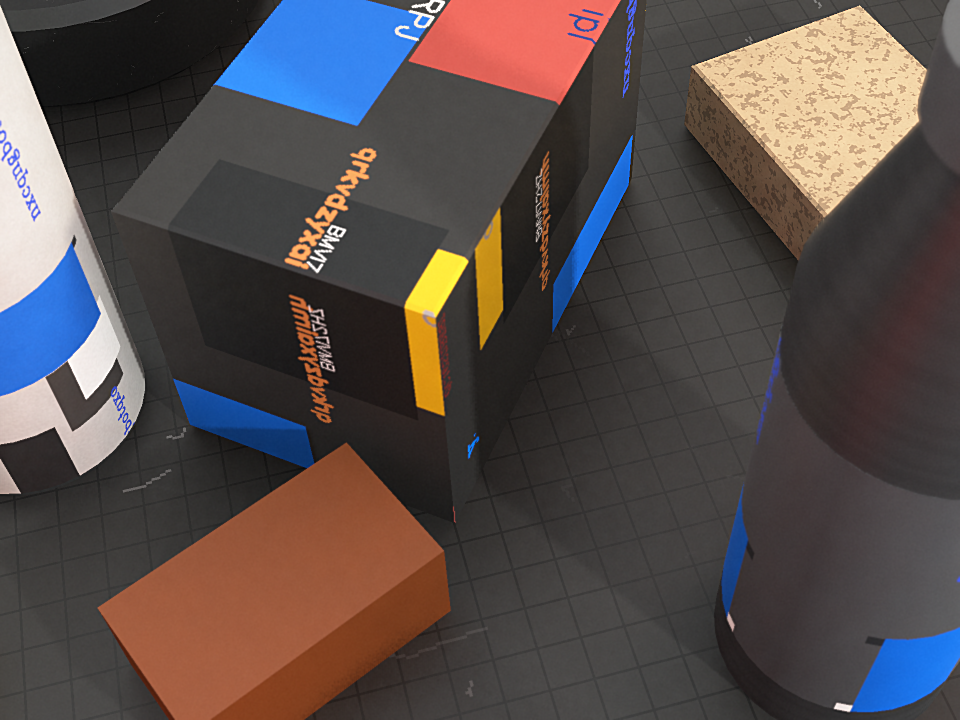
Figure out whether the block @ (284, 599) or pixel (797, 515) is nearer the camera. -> pixel (797, 515)
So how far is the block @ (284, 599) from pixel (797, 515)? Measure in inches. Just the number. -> 4.1
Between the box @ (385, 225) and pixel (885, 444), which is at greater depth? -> box @ (385, 225)
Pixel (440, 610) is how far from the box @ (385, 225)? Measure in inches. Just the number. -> 3.4
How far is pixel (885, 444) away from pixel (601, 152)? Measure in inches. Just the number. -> 5.8
